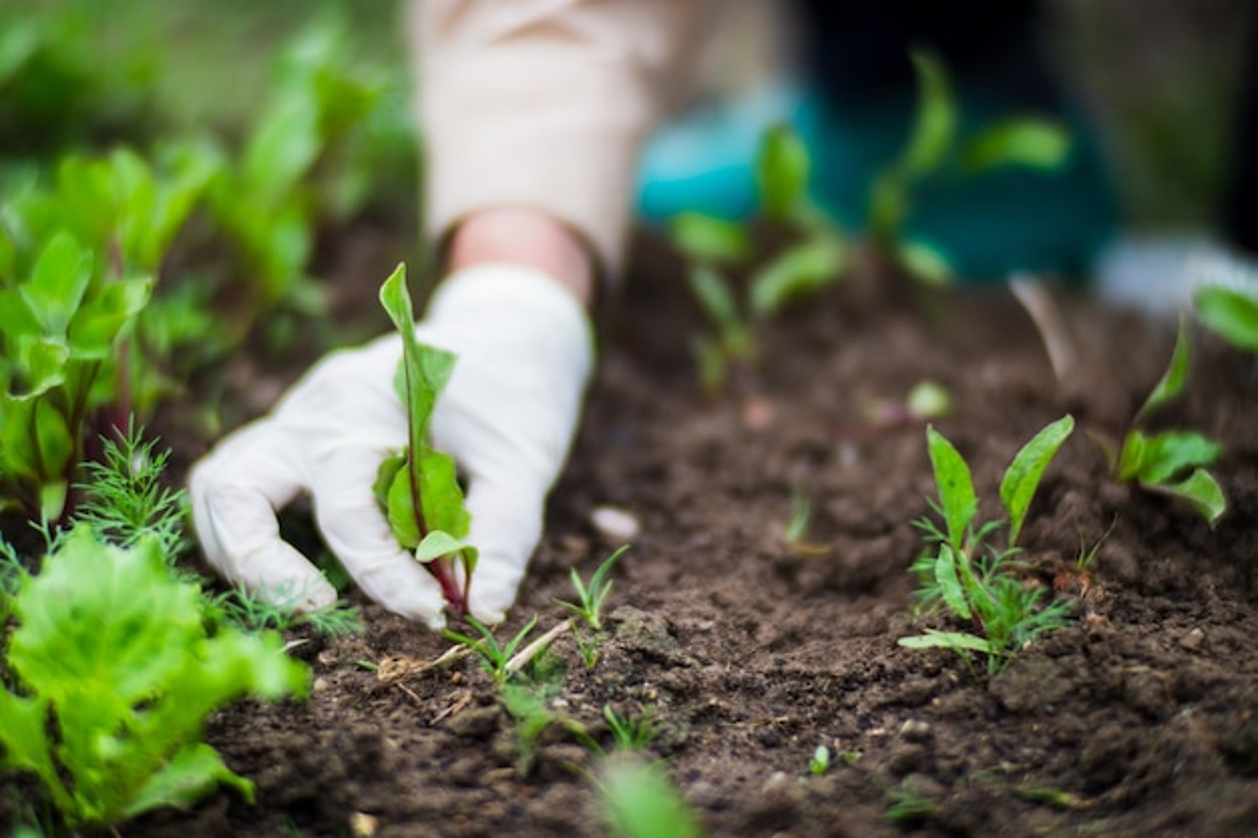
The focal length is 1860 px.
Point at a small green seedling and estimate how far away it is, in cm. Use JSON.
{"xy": [425, 467], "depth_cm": 54.3}
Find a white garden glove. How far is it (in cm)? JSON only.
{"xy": [370, 425], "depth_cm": 58.2}
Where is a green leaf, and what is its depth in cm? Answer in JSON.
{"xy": [1031, 471], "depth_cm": 54.3}
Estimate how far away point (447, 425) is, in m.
0.60
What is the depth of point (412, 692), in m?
0.53
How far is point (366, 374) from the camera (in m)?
0.59
